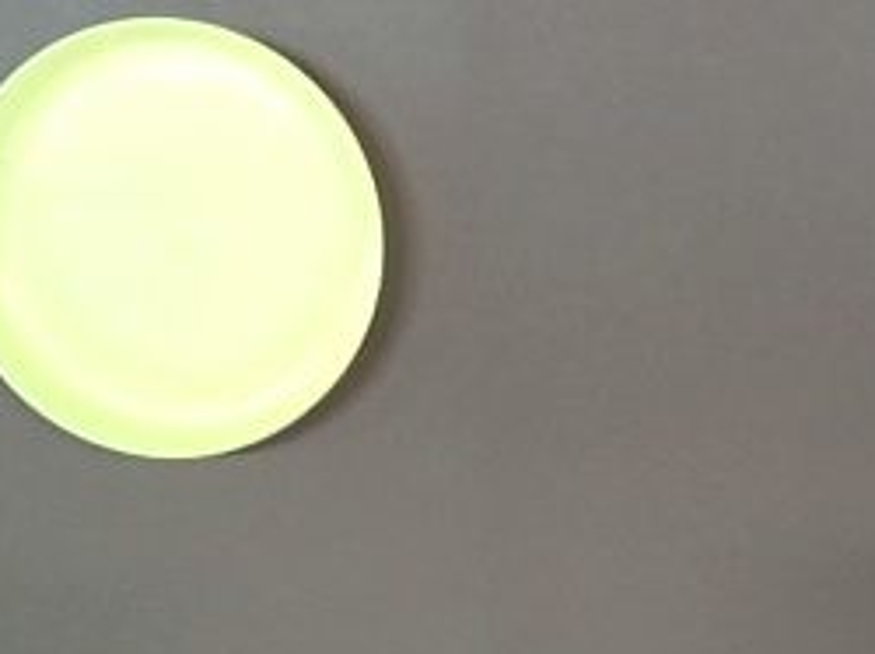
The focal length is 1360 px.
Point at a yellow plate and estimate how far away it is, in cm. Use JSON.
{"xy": [169, 236], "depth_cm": 57.6}
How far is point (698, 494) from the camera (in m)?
0.584
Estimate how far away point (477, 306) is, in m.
0.579
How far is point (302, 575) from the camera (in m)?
0.594
